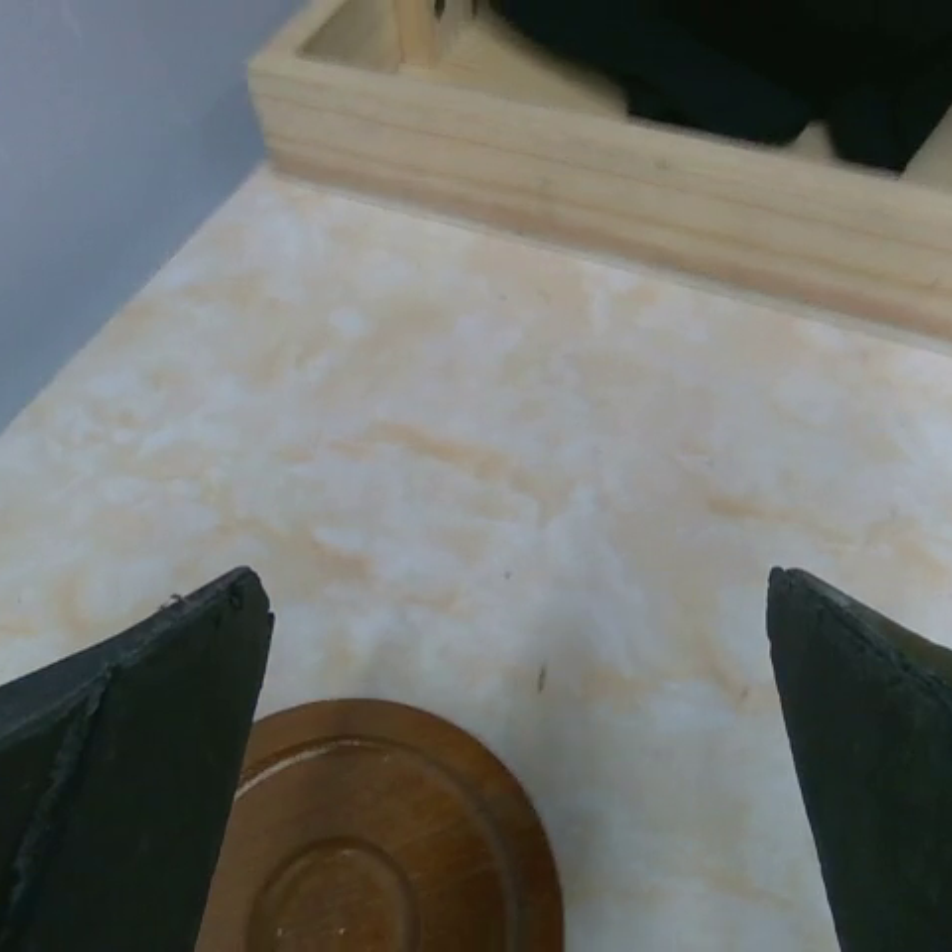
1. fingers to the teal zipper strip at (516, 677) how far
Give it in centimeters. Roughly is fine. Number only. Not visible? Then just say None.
None
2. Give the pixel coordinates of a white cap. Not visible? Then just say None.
None
